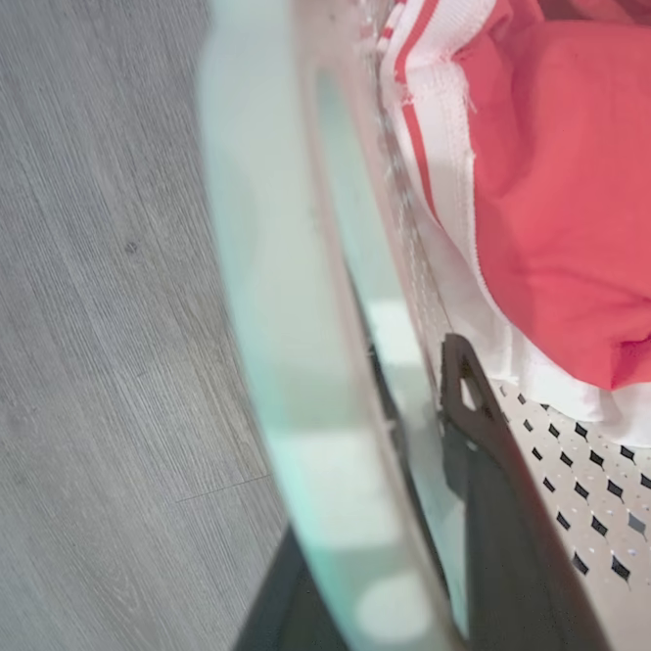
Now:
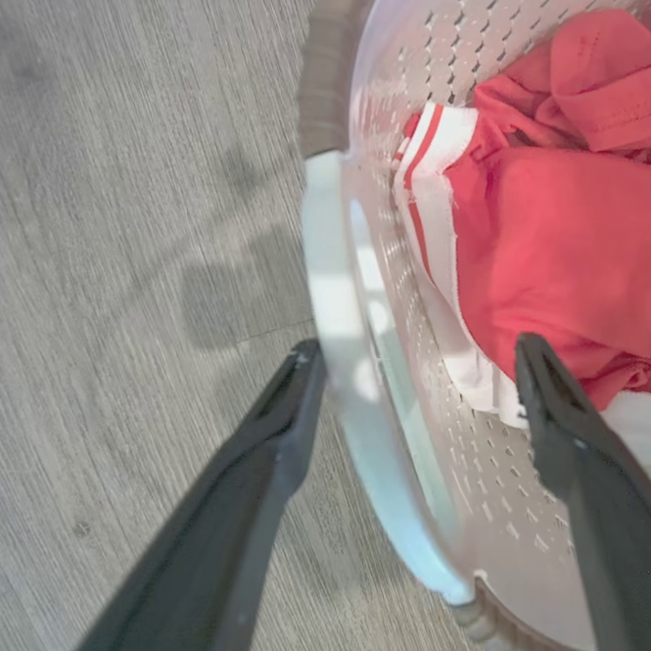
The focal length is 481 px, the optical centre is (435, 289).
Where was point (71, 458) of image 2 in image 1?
[124, 193]
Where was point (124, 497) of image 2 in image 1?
[161, 222]
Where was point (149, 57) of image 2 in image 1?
out of view
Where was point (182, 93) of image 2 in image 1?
out of view
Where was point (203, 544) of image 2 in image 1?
on the gripper
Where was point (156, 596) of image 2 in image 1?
on the gripper
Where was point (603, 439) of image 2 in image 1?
on the gripper
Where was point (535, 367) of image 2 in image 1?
on the gripper
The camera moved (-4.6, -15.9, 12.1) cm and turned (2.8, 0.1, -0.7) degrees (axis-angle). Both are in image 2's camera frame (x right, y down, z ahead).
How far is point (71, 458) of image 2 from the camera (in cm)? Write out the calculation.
Same point in image 1: (124, 193)
Lens distortion: too large to triangulate
Depth ≈ 26.6 cm
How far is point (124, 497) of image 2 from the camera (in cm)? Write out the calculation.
Same point in image 1: (161, 222)
Lens distortion: too large to triangulate
Depth ≈ 27.0 cm
